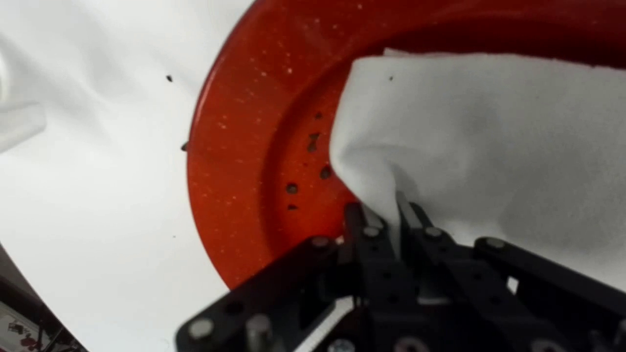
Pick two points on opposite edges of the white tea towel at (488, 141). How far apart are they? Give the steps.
True size ≈ 8.1 cm
Edge pixels: (474, 238), (502, 54)
Size in the image = √((502 − 474)² + (238 − 54)²) = 186 px
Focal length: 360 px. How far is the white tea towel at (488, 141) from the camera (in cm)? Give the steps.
Distance from the camera = focal length × true size ÷ size in the image = 360 × 8.1 ÷ 186 = 15.7 cm
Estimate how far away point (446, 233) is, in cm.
13.1
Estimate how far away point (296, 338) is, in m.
0.108
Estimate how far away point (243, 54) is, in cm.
13.4
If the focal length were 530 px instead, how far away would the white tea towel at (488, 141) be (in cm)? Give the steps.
Distance from the camera = focal length × true size ÷ size in the image = 530 × 8.1 ÷ 186 = 23.1 cm
